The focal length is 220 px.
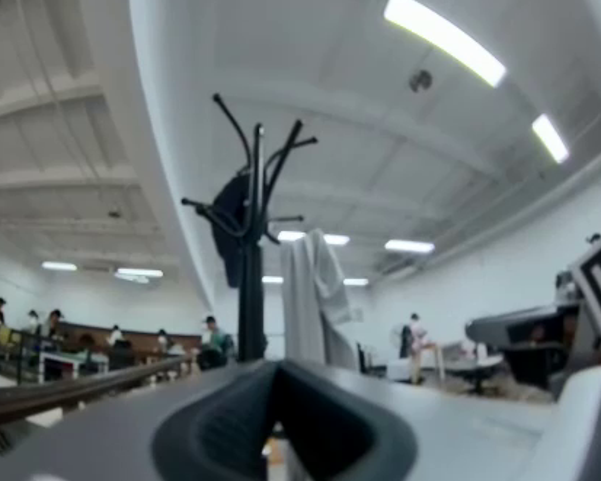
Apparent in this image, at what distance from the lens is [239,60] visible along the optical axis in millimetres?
1897

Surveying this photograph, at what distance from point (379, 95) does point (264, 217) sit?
283.0 cm

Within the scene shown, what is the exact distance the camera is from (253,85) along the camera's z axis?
2.15 meters

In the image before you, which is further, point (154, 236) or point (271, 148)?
point (154, 236)

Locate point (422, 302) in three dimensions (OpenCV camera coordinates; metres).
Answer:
(3.378, 1.667, 5.566)

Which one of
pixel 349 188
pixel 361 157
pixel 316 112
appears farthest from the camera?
pixel 349 188

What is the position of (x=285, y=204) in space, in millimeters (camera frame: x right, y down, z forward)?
(-268, -691, 4109)

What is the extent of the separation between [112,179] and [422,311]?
24.418 feet

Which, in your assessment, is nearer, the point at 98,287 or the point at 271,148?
the point at 271,148

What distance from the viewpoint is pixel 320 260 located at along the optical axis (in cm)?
39.9

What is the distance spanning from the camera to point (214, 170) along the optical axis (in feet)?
10.39

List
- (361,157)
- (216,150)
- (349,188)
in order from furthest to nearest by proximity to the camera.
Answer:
(349,188)
(361,157)
(216,150)

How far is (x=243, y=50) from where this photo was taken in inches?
71.22

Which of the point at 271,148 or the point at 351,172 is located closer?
the point at 271,148

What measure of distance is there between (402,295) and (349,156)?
4.71 metres

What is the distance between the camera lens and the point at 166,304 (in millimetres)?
5022

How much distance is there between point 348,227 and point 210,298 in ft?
11.73

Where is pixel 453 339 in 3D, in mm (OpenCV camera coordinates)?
(3680, 2272, 4447)

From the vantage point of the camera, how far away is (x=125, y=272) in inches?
184.96

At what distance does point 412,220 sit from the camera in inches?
195.11

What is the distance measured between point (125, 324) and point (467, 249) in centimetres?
875.7

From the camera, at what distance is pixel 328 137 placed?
2.93 meters

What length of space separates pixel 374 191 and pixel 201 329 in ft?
17.20
